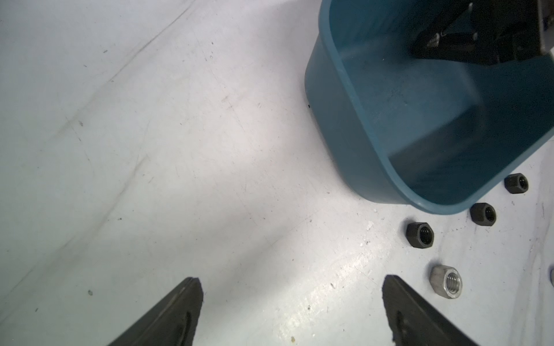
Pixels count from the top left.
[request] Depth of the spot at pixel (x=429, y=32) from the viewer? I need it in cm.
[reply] about 18.9cm
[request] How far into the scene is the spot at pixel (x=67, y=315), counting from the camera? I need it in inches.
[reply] about 4.3in
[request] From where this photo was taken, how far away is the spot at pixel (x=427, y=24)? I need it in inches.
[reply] about 8.5in
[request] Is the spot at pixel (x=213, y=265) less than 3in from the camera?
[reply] no
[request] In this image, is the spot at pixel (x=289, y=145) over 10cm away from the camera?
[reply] yes
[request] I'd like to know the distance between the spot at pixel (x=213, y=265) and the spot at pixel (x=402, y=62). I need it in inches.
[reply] about 10.4in
